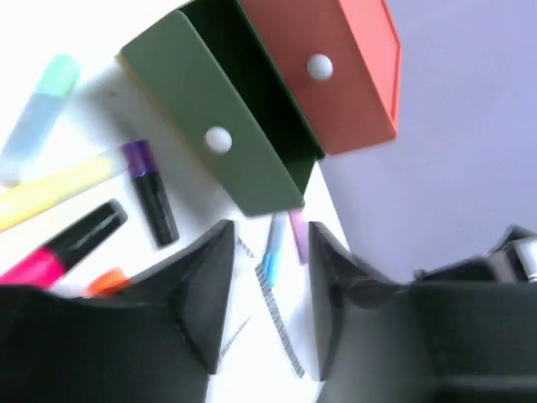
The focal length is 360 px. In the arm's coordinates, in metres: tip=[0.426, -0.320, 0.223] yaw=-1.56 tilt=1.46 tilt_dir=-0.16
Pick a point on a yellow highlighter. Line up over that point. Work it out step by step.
Yellow highlighter: pixel (24, 201)
Where the gripper would land: (46, 283)
Offset right in the picture ~ -0.030 m
Offset up in the picture ~ 0.051 m
Picture right, in the arm's axes = (cos(yaw), sin(yaw)) = (cos(-1.56), sin(-1.56)) = (0.011, -1.000)
Picture up, in the arm's axes = (-sin(yaw), cos(yaw)) = (1.000, 0.011)
Move = offset right * picture right + offset up * picture up = -0.030 * (0.011, -1.000) + 0.051 * (1.000, 0.011) = (0.051, 0.031) m
New position = tip + move = (0.426, -0.320) + (0.051, 0.031) = (0.477, -0.289) m
Length of the move = sqrt(0.051**2 + 0.031**2) = 0.060 m
Lined up already (within 0.02 m)? 0.060 >= 0.02, so no
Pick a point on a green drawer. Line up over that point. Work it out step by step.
Green drawer: pixel (202, 61)
Where the gripper would land: (46, 283)
Offset right in the picture ~ 0.002 m
Offset up in the picture ~ 0.138 m
Picture right, in the arm's axes = (cos(yaw), sin(yaw)) = (cos(-1.56), sin(-1.56)) = (0.011, -1.000)
Picture up, in the arm's axes = (-sin(yaw), cos(yaw)) = (1.000, 0.011)
Move = offset right * picture right + offset up * picture up = 0.002 * (0.011, -1.000) + 0.138 * (1.000, 0.011) = (0.138, 0.000) m
New position = tip + move = (0.426, -0.320) + (0.138, 0.000) = (0.564, -0.320) m
Length of the move = sqrt(0.138**2 + 0.000**2) = 0.138 m
Lined up already (within 0.02 m)? 0.138 >= 0.02, so no
